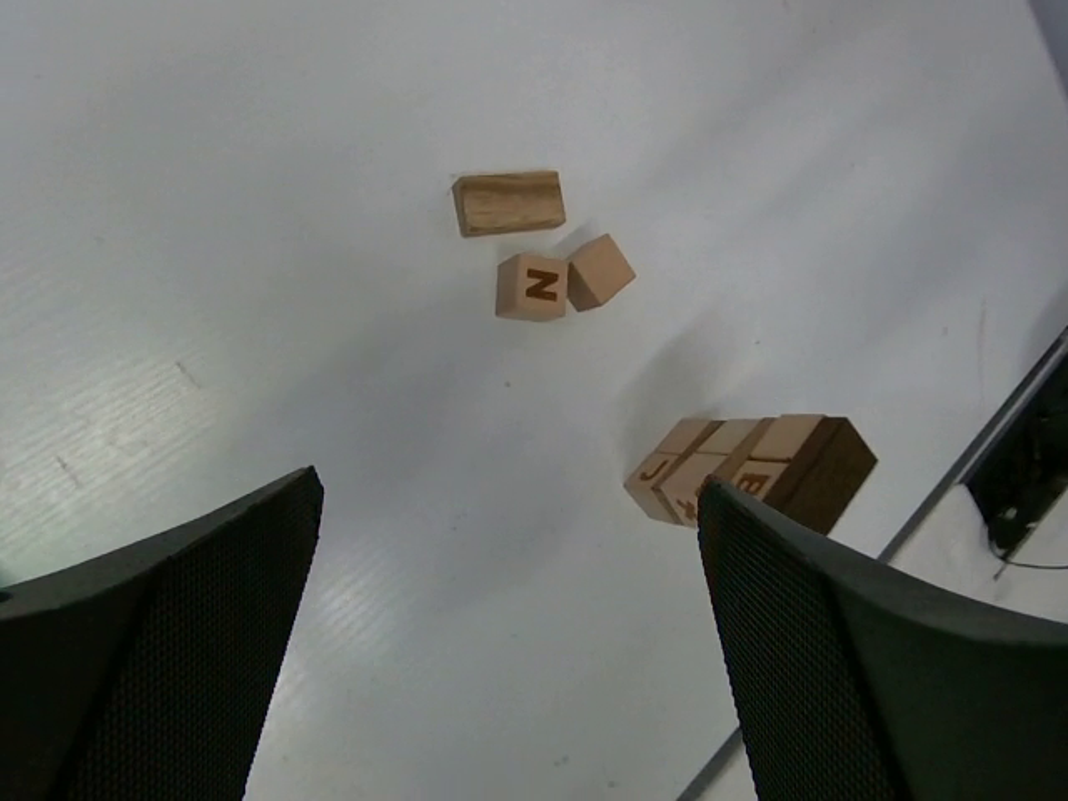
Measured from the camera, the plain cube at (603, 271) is 362 millimeters away.
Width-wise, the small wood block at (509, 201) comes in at 31 millimeters.
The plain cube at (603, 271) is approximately 35 millimeters in width.
